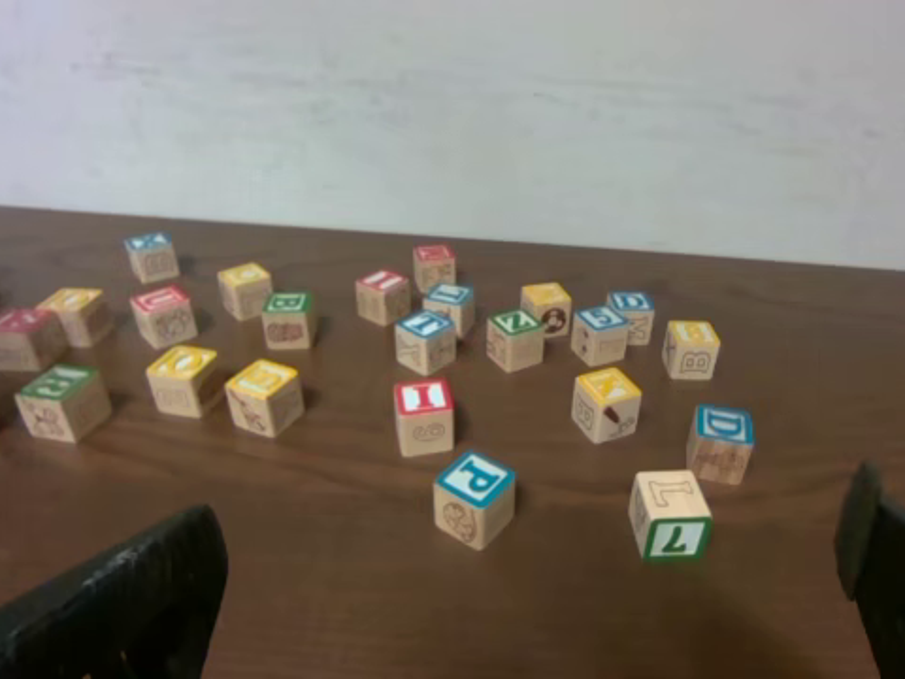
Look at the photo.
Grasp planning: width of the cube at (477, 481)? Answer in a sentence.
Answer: The span of the cube at (477, 481) from edge to edge is 1.6 in.
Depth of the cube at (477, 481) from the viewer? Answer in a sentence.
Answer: From where the picture was taken, the cube at (477, 481) is about 11.5 in away.
